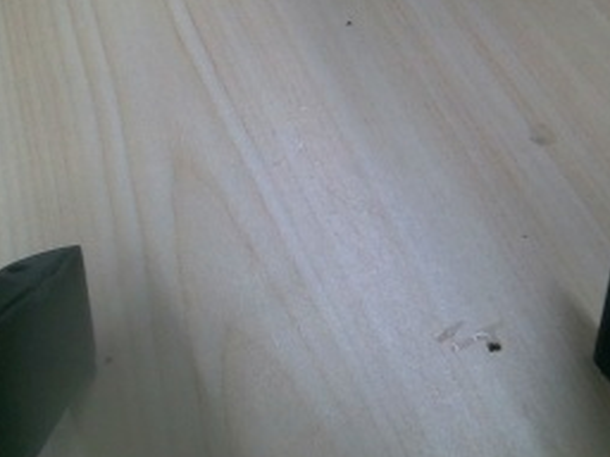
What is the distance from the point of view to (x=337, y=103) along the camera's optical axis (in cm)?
12.4

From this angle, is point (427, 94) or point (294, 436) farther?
point (427, 94)

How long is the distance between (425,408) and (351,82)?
0.253ft

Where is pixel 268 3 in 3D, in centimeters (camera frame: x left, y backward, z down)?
(1.0, -14.0, -6.1)

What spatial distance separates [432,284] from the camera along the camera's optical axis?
0.103 metres

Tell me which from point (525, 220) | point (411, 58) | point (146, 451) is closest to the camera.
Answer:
point (146, 451)

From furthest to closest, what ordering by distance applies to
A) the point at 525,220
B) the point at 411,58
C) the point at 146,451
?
the point at 411,58 > the point at 525,220 > the point at 146,451

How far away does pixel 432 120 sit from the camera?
12.2 cm

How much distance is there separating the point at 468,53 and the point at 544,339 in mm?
74

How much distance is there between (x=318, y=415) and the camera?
0.298ft

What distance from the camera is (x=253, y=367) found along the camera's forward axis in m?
0.095

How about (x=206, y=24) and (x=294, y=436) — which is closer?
(x=294, y=436)

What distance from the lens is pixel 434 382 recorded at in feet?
0.308

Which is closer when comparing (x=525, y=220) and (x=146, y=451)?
(x=146, y=451)

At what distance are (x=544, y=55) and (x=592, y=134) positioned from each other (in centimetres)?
2.5

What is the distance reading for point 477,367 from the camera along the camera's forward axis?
0.095 meters

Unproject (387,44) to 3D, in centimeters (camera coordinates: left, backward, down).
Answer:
(-2.1, -13.3, -4.7)

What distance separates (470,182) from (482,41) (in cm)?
4.4

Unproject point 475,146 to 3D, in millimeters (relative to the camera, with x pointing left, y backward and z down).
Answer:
(-39, -118, -19)

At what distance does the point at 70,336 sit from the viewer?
0.077 metres

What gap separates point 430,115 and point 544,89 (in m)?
0.030

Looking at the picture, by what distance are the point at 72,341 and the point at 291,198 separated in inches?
2.06

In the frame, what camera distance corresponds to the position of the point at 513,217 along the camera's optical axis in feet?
0.361
